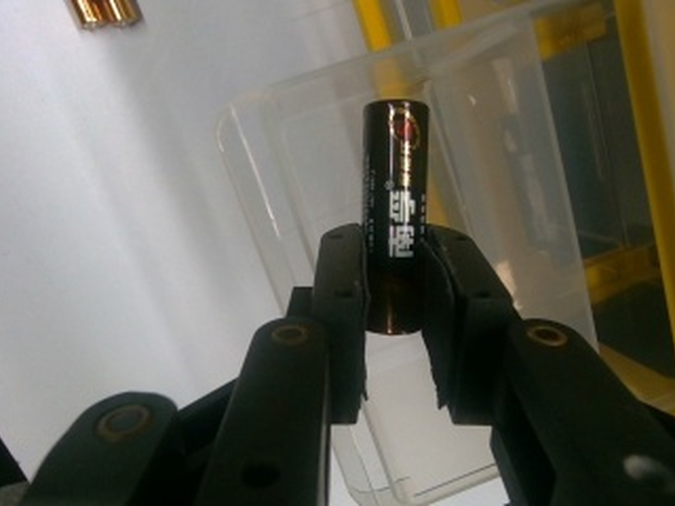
Of the two, point (555, 230) and point (138, 152), the farther is point (138, 152).
Seen from the camera, point (488, 317) lies at a depth of 74 mm.
When point (471, 91) and point (659, 66) are compared by distance to the camera, the closer is point (659, 66).
The range from the camera to point (448, 102) is 188 mm.
